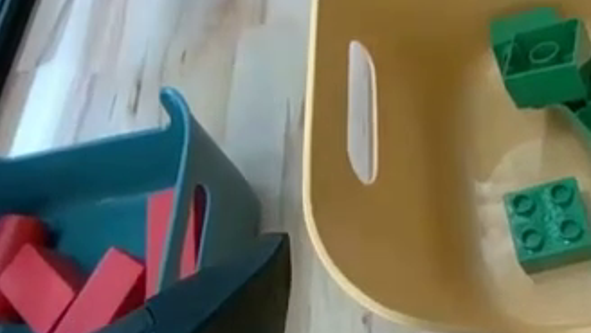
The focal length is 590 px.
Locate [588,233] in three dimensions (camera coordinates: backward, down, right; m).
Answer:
(-0.224, 0.028, 0.120)

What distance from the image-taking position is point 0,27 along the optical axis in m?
0.541

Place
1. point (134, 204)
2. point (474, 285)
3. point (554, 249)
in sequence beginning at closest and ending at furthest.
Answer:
point (554, 249)
point (474, 285)
point (134, 204)

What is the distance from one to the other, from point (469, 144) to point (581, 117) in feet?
0.206

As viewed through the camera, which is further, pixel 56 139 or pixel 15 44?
pixel 15 44

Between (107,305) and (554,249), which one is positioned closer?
(554,249)

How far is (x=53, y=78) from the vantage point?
0.497 metres

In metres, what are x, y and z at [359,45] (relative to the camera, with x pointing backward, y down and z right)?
(-0.234, -0.049, 0.026)

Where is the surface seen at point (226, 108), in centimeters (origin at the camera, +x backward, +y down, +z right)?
(-38.8, -3.7, -4.3)

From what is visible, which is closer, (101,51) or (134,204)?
(134,204)

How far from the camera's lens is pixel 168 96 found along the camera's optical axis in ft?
0.969

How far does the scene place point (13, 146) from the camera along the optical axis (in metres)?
0.477

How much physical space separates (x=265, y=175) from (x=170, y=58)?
0.469ft

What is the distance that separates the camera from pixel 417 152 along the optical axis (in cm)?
25.7

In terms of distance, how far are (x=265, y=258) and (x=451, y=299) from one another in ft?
0.530

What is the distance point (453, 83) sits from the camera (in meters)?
0.294

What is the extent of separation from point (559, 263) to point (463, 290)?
0.043m

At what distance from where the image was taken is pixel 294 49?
383 millimetres

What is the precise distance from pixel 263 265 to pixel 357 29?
15.8cm

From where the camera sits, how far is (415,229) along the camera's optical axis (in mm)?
234

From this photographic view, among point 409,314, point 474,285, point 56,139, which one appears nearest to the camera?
point 409,314

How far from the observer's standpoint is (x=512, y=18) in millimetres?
271

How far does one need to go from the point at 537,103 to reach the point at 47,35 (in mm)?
431
